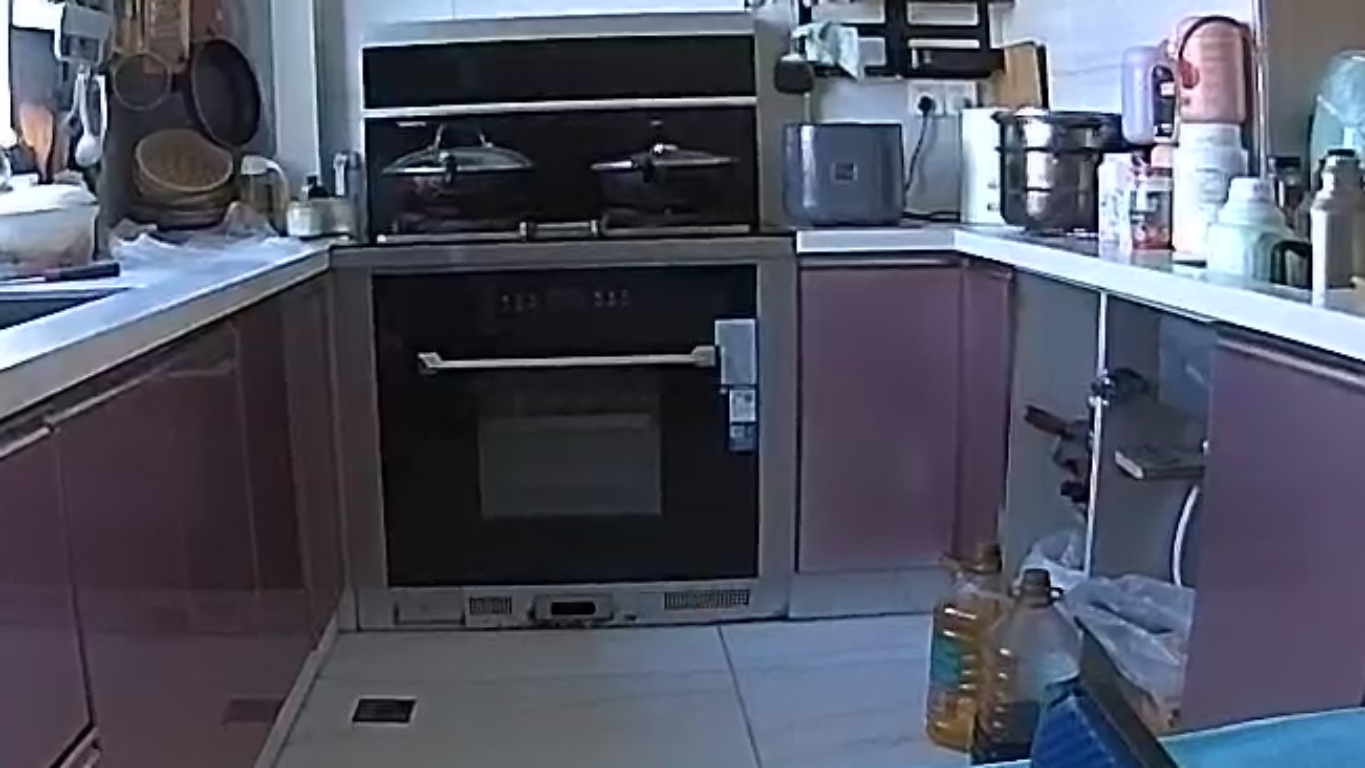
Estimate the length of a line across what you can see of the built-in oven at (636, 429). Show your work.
Physical span: about 87.3 cm
Edge pixels: (354, 435), (793, 427)
Span in the image = sqrt((793 - 354)^2 + (435 - 427)^2) = 439 px
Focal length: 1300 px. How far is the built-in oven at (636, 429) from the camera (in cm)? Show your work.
Depth = focal length * physical span / span in the image = 1300 * 87.3 / 439 = 258.5 cm
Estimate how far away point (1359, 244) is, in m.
1.307
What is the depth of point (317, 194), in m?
2.948
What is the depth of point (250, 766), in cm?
180.9
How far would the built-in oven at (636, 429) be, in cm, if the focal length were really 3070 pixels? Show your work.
Depth = focal length * physical span / span in the image = 3070 * 87.3 / 439 = 610.5 cm
